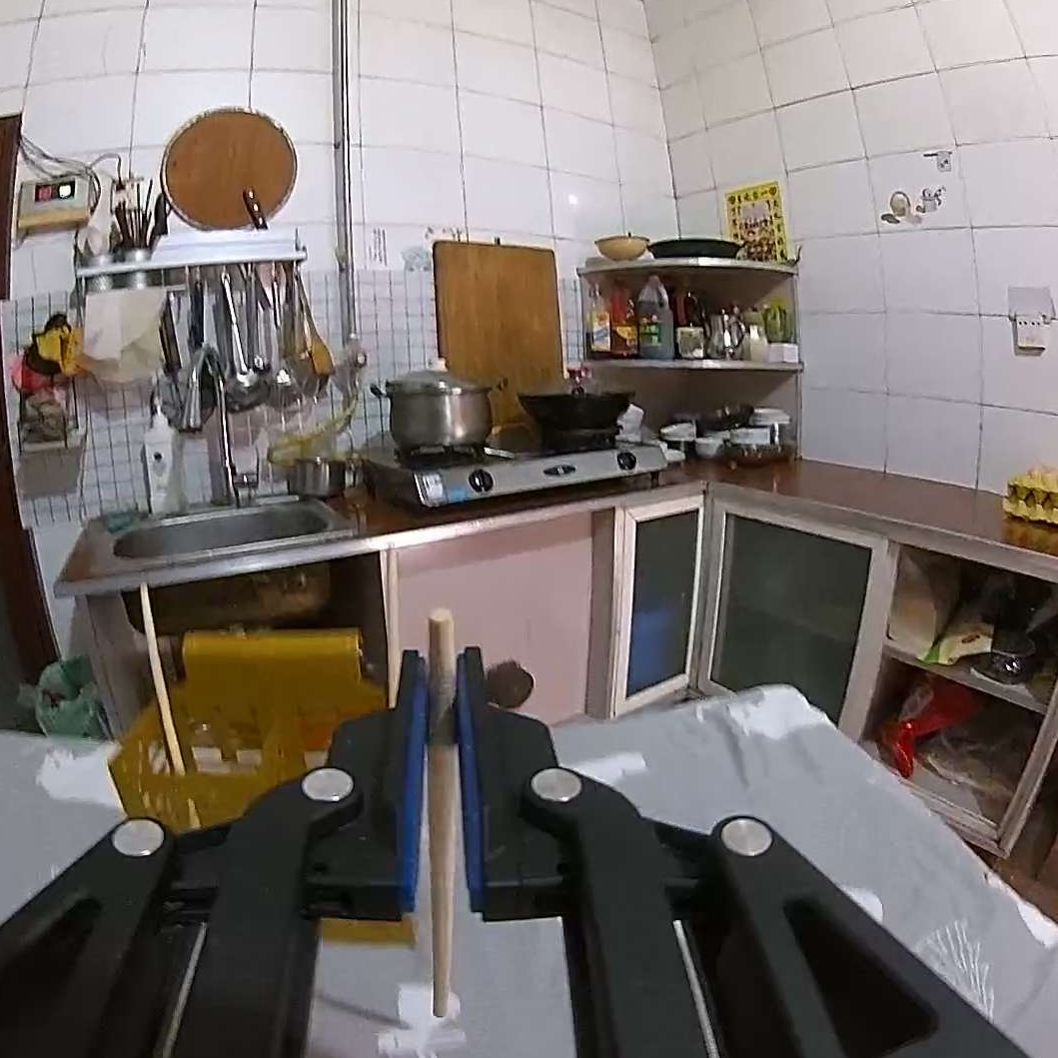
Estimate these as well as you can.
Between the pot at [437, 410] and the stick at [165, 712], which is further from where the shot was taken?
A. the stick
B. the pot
B.
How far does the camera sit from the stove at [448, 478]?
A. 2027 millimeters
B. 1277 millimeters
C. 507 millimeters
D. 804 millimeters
B.
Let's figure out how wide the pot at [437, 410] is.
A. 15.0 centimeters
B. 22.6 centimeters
B.
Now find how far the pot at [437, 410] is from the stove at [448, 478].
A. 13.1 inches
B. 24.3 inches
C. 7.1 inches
C.
